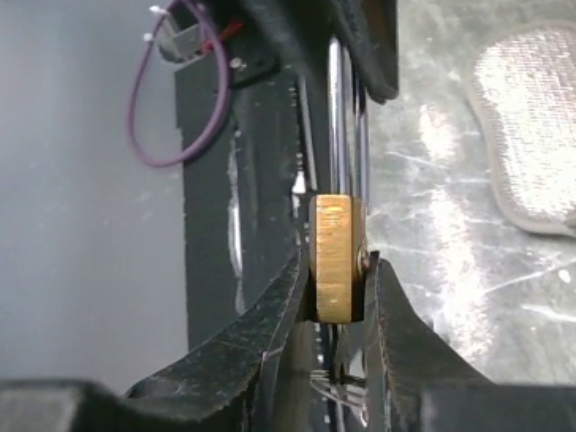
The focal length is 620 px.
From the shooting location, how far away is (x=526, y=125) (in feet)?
1.298

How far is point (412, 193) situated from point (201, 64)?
262 mm

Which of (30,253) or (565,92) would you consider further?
(30,253)

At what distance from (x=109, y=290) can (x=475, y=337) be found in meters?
0.330

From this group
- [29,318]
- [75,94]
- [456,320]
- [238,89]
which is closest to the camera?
[456,320]

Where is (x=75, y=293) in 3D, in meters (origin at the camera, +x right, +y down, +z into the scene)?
(-0.192, 0.070, 0.594)

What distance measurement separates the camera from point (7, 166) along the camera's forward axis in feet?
2.354

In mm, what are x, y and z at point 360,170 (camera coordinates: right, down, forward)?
(18, -12, 156)

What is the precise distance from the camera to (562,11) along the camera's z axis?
0.423m

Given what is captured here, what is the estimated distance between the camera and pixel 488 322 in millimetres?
388

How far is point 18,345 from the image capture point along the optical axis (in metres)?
0.614

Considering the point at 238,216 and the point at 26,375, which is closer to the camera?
the point at 238,216

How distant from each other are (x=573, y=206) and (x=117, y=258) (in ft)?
1.287

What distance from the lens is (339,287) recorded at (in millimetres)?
127

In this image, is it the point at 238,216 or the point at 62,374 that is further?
the point at 62,374

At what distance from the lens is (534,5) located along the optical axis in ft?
1.432

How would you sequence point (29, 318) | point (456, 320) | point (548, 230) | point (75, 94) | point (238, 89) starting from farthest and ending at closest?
point (75, 94) → point (29, 318) → point (238, 89) → point (456, 320) → point (548, 230)

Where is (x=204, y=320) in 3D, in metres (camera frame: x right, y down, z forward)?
(-0.064, 0.082, 0.505)

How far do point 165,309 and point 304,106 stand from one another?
0.668 ft

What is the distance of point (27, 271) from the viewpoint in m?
0.641

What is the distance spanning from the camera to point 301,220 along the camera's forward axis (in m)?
0.486

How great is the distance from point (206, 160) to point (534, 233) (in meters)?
0.291

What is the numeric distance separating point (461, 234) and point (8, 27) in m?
0.661
